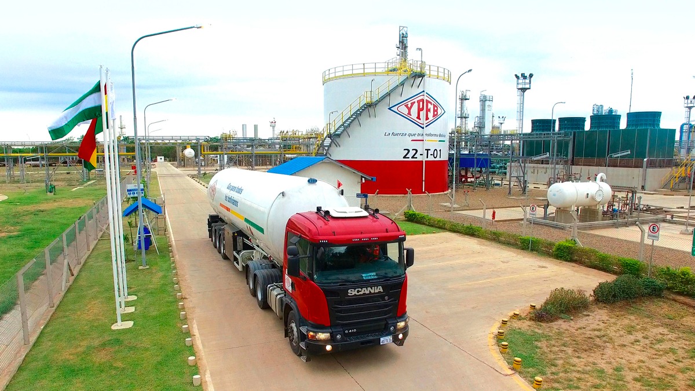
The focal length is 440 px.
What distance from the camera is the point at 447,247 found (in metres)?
20.0

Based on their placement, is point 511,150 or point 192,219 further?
point 511,150

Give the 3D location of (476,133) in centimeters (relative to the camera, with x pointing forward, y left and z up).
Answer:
(6100, -1781, 856)

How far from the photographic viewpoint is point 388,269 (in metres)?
8.77

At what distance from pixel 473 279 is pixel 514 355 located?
19.1 feet

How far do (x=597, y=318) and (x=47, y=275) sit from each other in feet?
47.0

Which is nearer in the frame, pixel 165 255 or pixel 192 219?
pixel 165 255

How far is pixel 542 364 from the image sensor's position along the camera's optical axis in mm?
9086

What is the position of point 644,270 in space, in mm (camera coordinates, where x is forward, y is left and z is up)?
(14852, -10005, -2533)

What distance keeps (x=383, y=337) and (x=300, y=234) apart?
103 inches

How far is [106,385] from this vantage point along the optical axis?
797 centimetres

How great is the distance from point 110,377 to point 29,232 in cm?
1759

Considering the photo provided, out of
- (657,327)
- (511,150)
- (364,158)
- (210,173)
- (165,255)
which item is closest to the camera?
(657,327)

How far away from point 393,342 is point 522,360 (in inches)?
111

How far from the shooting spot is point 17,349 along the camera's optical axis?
361 inches

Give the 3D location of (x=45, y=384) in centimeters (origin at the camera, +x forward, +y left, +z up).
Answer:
(798, 546, -341)

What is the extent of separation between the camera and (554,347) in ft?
32.3

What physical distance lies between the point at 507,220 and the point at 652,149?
33.5 m

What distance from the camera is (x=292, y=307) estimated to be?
9133 mm

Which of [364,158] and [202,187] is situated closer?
[364,158]

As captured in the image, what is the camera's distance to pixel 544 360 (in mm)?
9227

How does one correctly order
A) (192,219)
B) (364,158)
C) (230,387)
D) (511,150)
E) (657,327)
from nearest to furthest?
(230,387) → (657,327) → (192,219) → (364,158) → (511,150)

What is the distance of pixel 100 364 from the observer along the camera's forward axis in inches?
345
